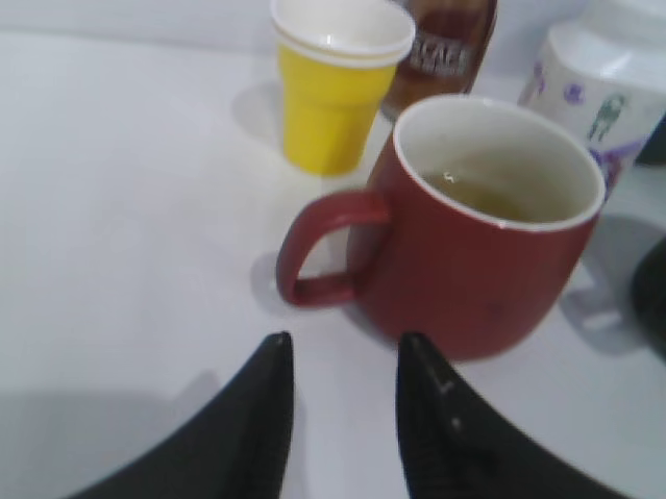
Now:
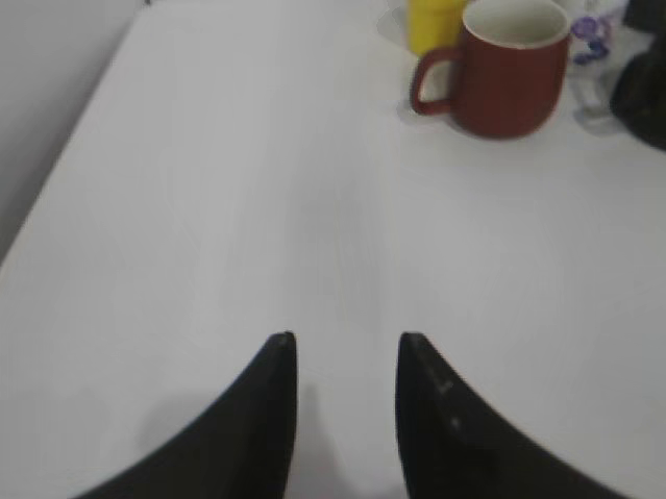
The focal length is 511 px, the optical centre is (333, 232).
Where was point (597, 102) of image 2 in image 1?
[591, 285]
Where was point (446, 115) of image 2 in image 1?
[347, 297]
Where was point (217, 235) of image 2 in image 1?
out of view
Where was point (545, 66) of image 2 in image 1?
[561, 264]
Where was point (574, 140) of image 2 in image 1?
[574, 368]
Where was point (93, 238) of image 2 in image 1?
out of view
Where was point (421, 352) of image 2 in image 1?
on the gripper
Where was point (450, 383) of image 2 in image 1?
on the gripper
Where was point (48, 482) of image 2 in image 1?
out of view
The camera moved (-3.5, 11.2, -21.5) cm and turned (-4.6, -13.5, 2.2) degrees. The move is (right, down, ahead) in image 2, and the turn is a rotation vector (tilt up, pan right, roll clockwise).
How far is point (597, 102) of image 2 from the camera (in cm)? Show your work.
Match in image 1: (591, 285)
Lens distortion: small
Without the rotation = (591, 285) rotated by (4.6, 13.5, -2.2) degrees = (766, 235)
Parallax in x = 766 - 597 = 169 px
Pixels from centre = 766 - 333 = 433 px
Depth = (focal length · move right - pixels from centre · move ahead) / parallax = (511 · (-3.5) - 433 · (-21.5)) / 169 = (-1788.5 - (-9309.5)) / 169 = 7521 / 169 = 44.5 cm
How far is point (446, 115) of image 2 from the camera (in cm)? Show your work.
Match in image 1: (347, 297)
Lens distortion: small
Without the rotation = (347, 297) rotated by (4.6, 13.5, -2.2) degrees = (472, 254)
Parallax in y = 254 - 115 = 139 px
Pixels from centre = 254 - 232 = 22 px
Depth = (focal length · move down - pixels from centre · move ahead) / parallax = (511 · 11.2 - 22 · (-21.5)) / 139 = (5723.2 - (-473)) / 139 = 6196.2 / 139 = 44.6 cm
